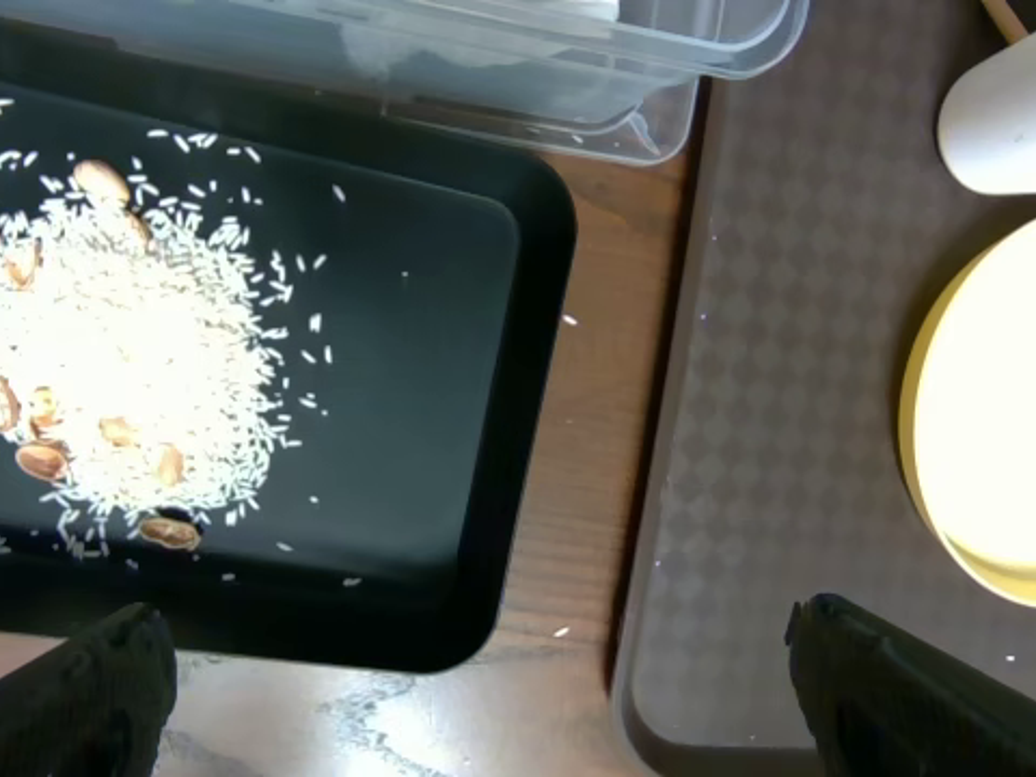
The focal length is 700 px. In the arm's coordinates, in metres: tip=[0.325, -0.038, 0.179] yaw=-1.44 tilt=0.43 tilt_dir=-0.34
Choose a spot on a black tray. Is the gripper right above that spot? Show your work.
Black tray: pixel (443, 238)
Spot straight below the gripper: (376, 439)
Offset right in the picture ≈ 0.026 m
Offset up in the picture ≈ 0.079 m
Picture right, in the arm's axes = (cos(yaw), sin(yaw)) = (cos(-1.44), sin(-1.44)) = (0.130, -0.991)
Picture up, in the arm's axes = (-sin(yaw), cos(yaw)) = (0.991, 0.130)
Move = offset right × picture right + offset up × picture up = 0.026 × (0.130, -0.991) + 0.079 × (0.991, 0.130) = (0.082, -0.015) m
Goal = tip + move = (0.325, -0.038) + (0.082, -0.015) = (0.407, -0.053) m
Length of the move = √(0.082² + (-0.015)²) = 0.083 m
Lined up (within 0.02 m)? 0.083 ≥ 0.02, so no
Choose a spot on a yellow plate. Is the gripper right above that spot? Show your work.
Yellow plate: pixel (1028, 417)
Spot straight below the gripper: (376, 439)
Offset right in the picture ≈ 0.306 m
Offset up in the picture ≈ 0.007 m
Picture right, in the arm's axes = (cos(yaw), sin(yaw)) = (cos(-1.44), sin(-1.44)) = (0.130, -0.991)
Picture up, in the arm's axes = (-sin(yaw), cos(yaw)) = (0.991, 0.130)
Move = offset right × picture right + offset up × picture up = 0.306 × (0.130, -0.991) + 0.007 × (0.991, 0.130) = (0.047, -0.302) m
Goal = tip + move = (0.325, -0.038) + (0.047, -0.302) = (0.372, -0.340) m
Length of the move = √(0.047² + (-0.302)²) = 0.306 m
Lined up (within 0.02 m)? 0.306 ≥ 0.02, so no
